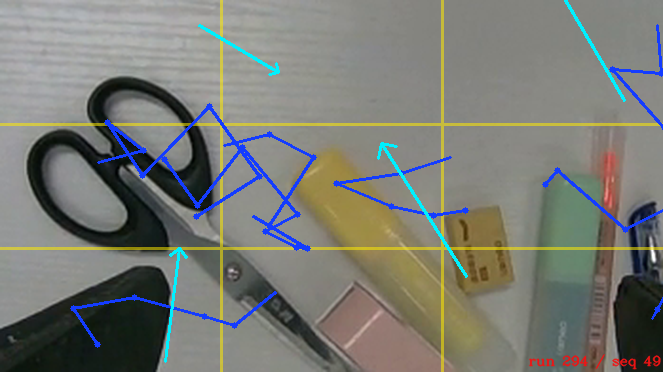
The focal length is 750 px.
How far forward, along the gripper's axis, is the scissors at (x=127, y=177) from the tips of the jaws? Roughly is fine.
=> Approx. 10 centimeters.
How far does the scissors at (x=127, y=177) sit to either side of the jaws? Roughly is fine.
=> Left 10 centimeters.
